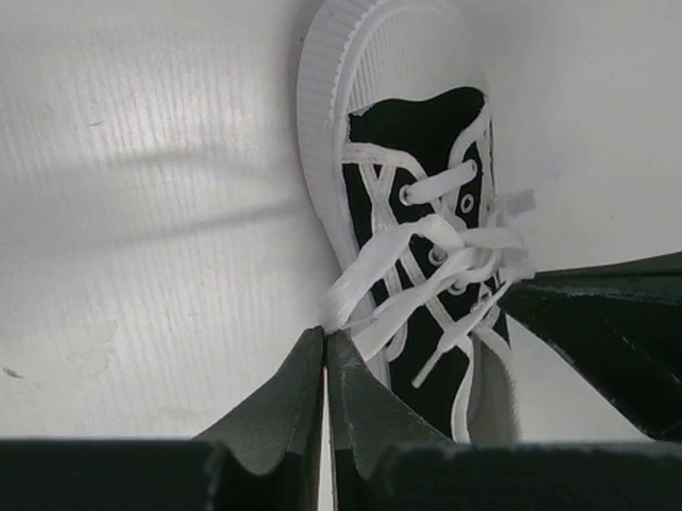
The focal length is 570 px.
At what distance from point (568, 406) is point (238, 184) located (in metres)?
0.34

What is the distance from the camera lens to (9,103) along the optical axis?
197 millimetres

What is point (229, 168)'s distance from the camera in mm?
248

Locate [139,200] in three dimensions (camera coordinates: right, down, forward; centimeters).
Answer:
(-8.2, -2.2, 23.0)

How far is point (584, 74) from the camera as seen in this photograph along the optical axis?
1.168 feet

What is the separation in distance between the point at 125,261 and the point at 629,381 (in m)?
0.21

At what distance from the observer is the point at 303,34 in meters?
0.25

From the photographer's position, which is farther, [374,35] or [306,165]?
[306,165]

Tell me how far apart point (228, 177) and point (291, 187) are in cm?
3.3

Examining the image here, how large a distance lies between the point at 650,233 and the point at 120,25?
41.0cm

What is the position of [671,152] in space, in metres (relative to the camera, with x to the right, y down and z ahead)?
(0.250, -0.078, 0.433)

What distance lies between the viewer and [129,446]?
3.3 centimetres

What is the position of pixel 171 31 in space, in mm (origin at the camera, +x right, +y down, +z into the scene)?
(-65, -86, 220)

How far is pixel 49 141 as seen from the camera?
207 millimetres

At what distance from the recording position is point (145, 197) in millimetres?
231

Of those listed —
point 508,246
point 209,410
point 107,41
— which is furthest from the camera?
point 209,410

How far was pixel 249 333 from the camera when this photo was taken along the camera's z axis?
0.28m

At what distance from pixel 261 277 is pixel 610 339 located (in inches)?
6.05

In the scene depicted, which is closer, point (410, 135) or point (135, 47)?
point (135, 47)

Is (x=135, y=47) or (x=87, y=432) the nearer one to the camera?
(x=135, y=47)

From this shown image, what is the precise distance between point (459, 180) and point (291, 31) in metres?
0.10

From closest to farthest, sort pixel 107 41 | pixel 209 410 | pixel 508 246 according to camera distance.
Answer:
pixel 107 41 → pixel 508 246 → pixel 209 410

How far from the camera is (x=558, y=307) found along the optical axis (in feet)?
0.75
